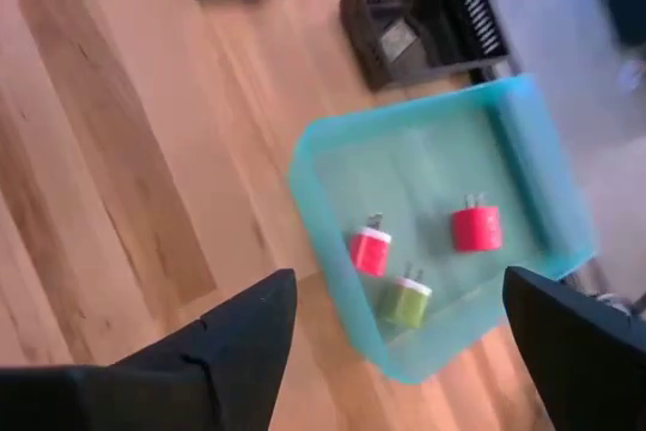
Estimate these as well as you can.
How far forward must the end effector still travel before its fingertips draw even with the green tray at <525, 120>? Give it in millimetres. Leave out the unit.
299

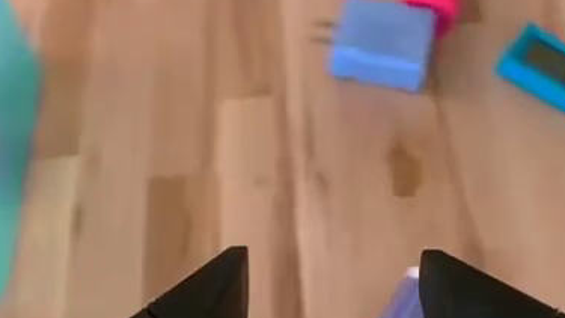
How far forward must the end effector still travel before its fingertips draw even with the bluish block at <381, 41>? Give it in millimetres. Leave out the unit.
201

